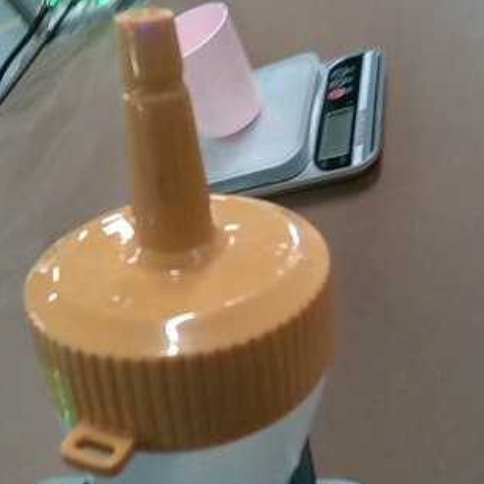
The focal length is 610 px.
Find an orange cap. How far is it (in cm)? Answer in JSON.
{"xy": [181, 309], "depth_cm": 7.8}
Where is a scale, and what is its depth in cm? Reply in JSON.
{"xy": [313, 135], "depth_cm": 46.6}
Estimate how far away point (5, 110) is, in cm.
91.3
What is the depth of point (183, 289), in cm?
8.2
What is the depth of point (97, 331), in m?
0.077
